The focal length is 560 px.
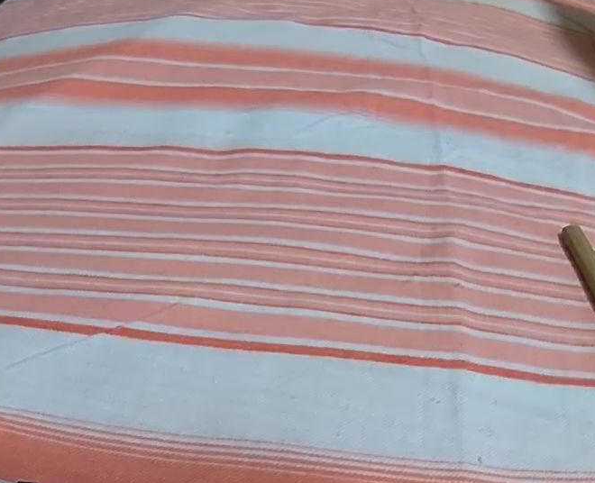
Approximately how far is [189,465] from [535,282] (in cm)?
10.9

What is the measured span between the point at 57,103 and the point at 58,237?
8.5cm

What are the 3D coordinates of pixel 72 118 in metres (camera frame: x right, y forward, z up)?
(-0.088, 0.207, 0.052)

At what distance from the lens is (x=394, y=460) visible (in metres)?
0.113

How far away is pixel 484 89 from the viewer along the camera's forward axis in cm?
23.2

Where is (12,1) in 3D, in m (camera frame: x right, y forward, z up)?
(-0.199, 0.338, 0.182)

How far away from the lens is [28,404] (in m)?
0.118

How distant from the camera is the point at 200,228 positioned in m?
0.162

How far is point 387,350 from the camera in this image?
0.438ft

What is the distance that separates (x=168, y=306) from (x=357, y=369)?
51 millimetres

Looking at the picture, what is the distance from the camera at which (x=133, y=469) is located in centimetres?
10.8

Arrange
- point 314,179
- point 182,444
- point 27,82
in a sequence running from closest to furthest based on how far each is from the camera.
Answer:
point 182,444 < point 314,179 < point 27,82

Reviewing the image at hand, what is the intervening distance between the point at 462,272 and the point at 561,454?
59 mm

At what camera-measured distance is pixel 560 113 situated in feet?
0.740

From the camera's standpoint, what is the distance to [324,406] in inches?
4.79

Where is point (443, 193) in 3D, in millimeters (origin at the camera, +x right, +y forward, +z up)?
(47, 178, 17)

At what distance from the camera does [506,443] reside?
0.116 metres

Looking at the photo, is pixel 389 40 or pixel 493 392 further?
pixel 389 40

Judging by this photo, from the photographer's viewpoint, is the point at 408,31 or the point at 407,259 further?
the point at 408,31

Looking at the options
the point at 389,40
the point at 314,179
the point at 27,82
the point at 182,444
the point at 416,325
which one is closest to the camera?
the point at 182,444

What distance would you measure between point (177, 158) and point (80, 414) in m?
0.098
